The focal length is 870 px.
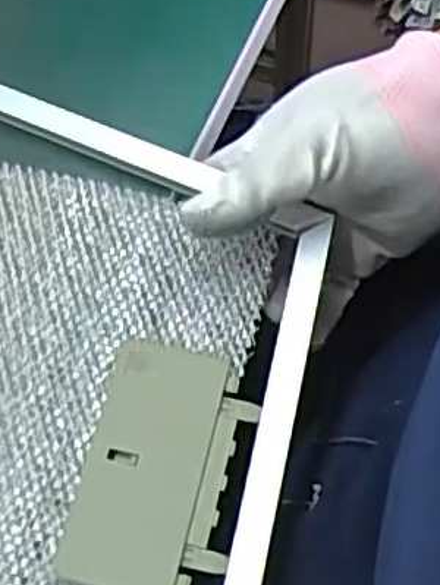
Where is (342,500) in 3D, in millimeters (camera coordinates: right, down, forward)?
(44, 75, 317)

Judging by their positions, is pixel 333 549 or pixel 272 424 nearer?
pixel 333 549

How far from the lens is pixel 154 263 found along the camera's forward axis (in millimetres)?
335

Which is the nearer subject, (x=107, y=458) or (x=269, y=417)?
(x=107, y=458)

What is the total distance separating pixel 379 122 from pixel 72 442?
157mm

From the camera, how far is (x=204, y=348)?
32.2 centimetres

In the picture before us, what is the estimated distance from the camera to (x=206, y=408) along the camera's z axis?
1.016ft

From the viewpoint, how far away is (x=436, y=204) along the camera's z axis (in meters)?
0.326

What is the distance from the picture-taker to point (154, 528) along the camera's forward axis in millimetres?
293

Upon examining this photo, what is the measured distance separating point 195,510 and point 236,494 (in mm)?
15

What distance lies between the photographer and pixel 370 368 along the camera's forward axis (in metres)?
0.382

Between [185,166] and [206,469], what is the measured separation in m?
0.119

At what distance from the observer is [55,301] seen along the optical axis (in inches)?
13.11

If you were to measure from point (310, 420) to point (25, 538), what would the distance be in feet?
0.459

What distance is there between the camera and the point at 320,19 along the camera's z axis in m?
1.271

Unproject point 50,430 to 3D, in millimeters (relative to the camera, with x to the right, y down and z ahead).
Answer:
(-61, 49, 314)

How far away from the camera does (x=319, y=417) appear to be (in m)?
0.382

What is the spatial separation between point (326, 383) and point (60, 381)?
0.133 metres

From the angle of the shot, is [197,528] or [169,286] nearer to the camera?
[197,528]

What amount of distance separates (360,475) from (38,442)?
0.382ft

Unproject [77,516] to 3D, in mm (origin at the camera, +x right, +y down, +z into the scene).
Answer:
(-48, 75, 295)
